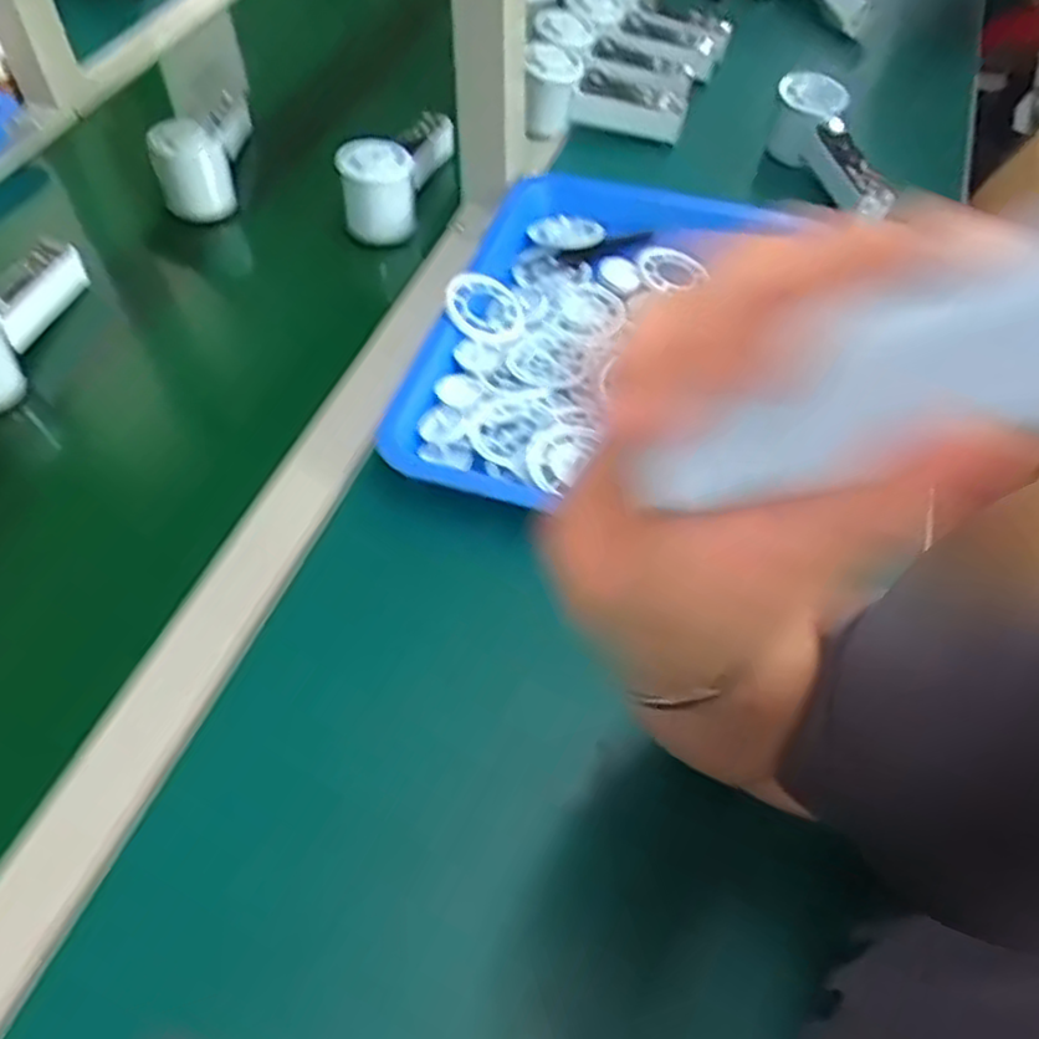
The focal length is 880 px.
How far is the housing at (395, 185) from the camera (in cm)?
73.4
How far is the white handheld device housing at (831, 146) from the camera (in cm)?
77.1
